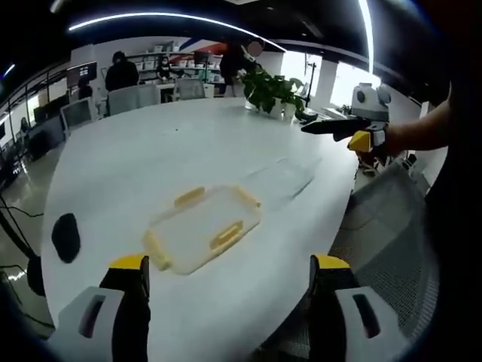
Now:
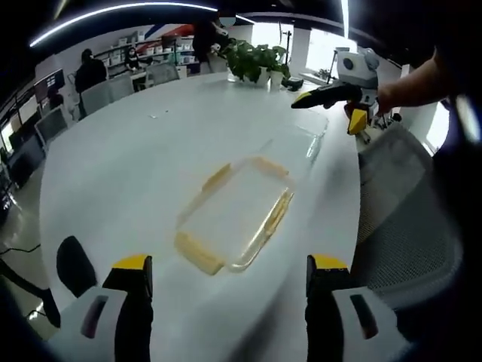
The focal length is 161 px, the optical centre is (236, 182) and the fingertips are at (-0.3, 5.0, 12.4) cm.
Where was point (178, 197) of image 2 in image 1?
[156, 206]
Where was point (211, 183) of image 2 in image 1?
[182, 200]
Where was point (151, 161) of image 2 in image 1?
[150, 171]
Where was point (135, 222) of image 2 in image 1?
[120, 217]
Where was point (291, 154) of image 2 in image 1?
[271, 189]
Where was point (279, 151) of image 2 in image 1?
[260, 184]
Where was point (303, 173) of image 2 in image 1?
[276, 208]
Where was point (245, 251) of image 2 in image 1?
[193, 261]
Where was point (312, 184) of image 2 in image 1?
[279, 220]
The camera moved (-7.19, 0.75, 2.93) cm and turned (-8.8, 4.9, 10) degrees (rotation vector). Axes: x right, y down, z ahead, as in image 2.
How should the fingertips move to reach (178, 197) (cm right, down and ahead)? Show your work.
Same point in image 1: (156, 206)
Lens distortion: too large to triangulate
Depth: about 22.4 cm
Right of the camera: about -8.5 cm
Down from the camera: about 2.2 cm
From the fingertips = (right, down, depth) - fingertips = (-8.5, 2.2, 22.4) - (-0.3, 5.0, 12.4) = (-8.2, -2.8, 10.0) cm
Would closing now pinch that exact spot? no
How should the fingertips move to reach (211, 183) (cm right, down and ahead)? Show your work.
Same point in image 1: (182, 200)
Lens distortion: small
With the camera's turn undone = (182, 200) rotated by (8.8, -4.9, -10) degrees = (169, 186)
Parallax in x = 169 - 211 = -42 px
Pixels from centre = 169 - 236 = -67 px
Depth = (focal length * move right - pixels from centre * move ahead) / parallax = (161 * (-7.19) - (-67) * 2.93) / (-42) = (-1157.59 - (-196.31)) / (-42) = -961.28 / (-42) = 22.9 cm
Right of the camera = (x - centre x) * depth / focal length = (211 - 236) * 22.9 / 161 = -3.6 cm
Down from the camera = (y - centre y) * depth / focal length = (183 - 182) * 22.9 / 161 = 0.1 cm
From the fingertips = (right, down, depth) - fingertips = (-3.6, 0.1, 22.9) - (-0.3, 5.0, 12.4) = (-3.3, -4.9, 10.5) cm
Would closing now pinch that exact spot? no
